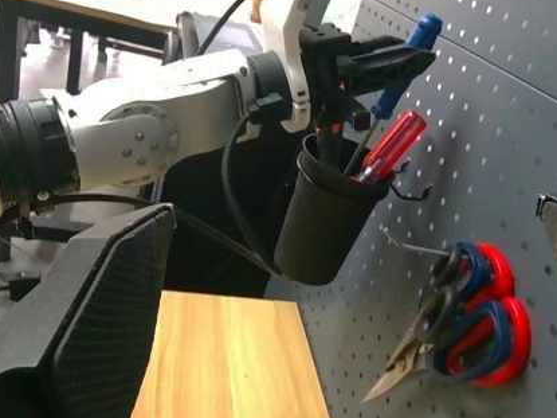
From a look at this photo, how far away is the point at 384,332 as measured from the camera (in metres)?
0.451

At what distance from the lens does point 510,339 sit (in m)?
0.288

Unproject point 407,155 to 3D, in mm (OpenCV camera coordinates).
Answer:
(111, -46, 447)

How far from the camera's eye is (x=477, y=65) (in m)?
0.367

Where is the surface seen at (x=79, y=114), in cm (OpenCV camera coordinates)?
(-11.1, -5.3, 30.1)

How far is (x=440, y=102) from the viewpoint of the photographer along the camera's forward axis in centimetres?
40.7

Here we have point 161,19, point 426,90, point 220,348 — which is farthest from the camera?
point 161,19

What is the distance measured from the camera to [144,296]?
0.090 metres

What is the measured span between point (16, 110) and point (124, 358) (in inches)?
9.91

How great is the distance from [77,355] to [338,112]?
30.2cm

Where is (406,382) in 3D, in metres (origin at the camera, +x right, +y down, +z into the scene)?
(0.098, 0.133, 0.408)

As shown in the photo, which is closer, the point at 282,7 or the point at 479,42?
the point at 282,7

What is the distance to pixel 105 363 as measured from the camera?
0.248ft

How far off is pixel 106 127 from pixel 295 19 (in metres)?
0.128

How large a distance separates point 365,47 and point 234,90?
0.319ft

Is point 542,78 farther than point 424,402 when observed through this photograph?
No

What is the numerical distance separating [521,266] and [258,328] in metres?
0.386

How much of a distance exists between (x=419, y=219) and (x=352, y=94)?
4.88 inches

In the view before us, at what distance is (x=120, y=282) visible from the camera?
81mm

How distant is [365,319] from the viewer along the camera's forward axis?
1.612ft

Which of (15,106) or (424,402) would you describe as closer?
(15,106)

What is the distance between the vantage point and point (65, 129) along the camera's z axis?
0.295m

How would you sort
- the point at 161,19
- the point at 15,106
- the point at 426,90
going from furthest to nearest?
the point at 161,19
the point at 426,90
the point at 15,106
